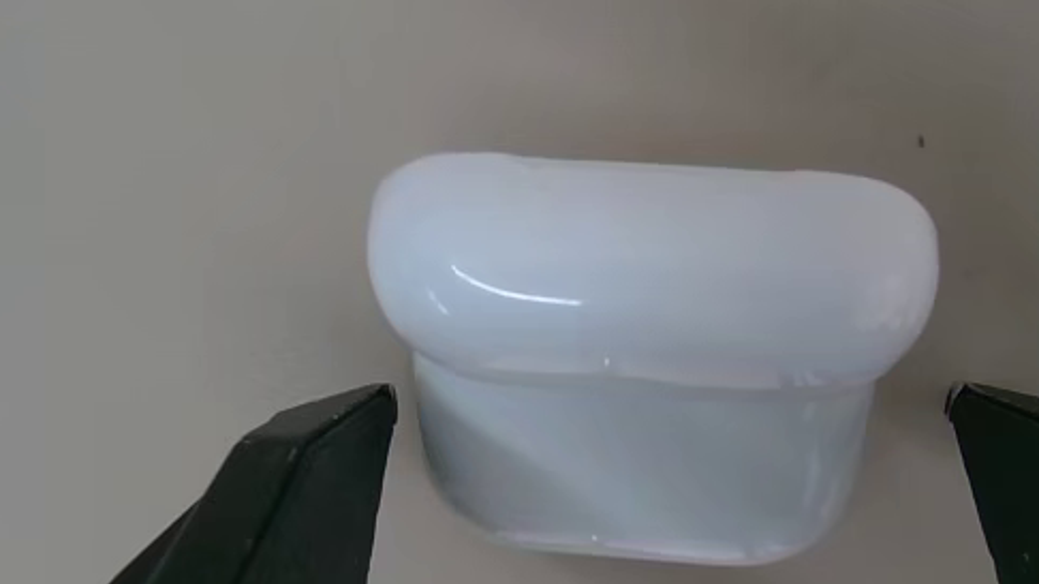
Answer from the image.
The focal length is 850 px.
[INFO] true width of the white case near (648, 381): 1.7 in.
